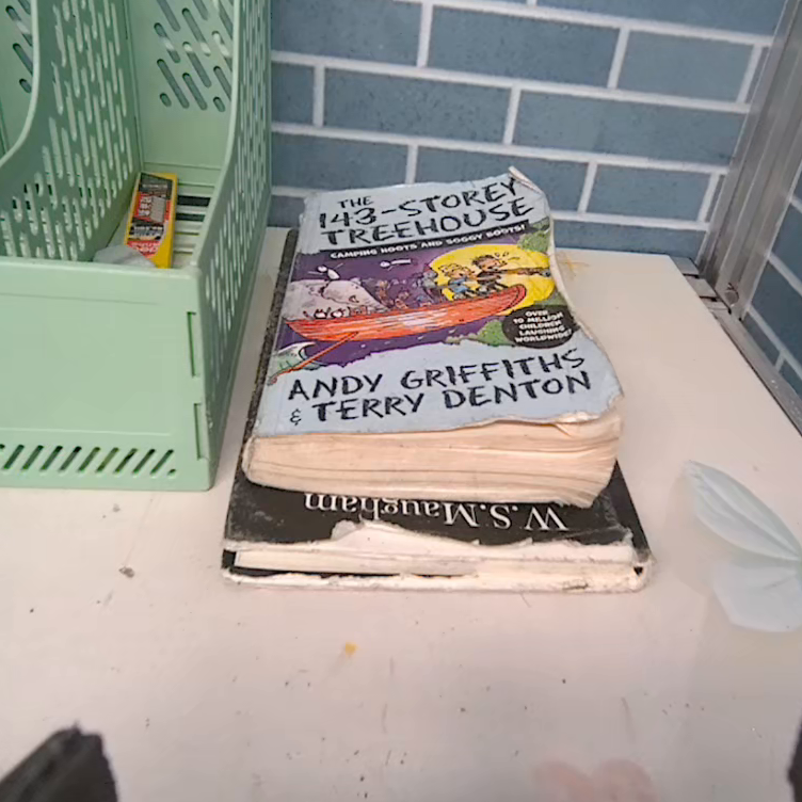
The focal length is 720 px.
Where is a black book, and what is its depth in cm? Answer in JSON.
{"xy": [298, 540], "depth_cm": 24.6}
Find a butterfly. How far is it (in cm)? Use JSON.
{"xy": [796, 584], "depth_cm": 28.4}
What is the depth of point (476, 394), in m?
0.262
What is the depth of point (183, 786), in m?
0.200
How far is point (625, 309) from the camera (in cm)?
44.1
